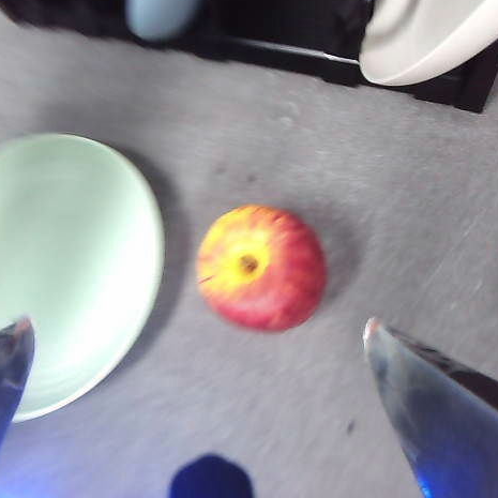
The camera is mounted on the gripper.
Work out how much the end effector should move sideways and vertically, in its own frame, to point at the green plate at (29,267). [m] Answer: It's 0.129 m to the left and 0.078 m down.
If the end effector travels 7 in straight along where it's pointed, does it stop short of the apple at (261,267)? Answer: No.
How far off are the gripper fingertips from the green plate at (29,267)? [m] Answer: Estimated at 0.262 m.
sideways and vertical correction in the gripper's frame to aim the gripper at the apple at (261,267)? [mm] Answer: To center the apple at (261,267) on the tool axis, the gripper moves 31 mm to the right and 31 mm down.
